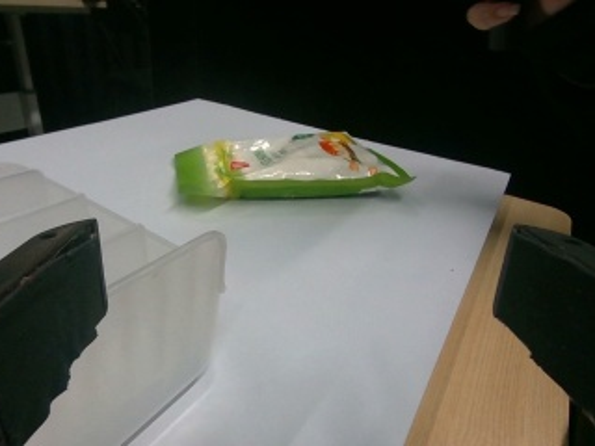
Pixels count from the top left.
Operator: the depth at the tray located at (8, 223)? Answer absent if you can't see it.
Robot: about 19.3 cm
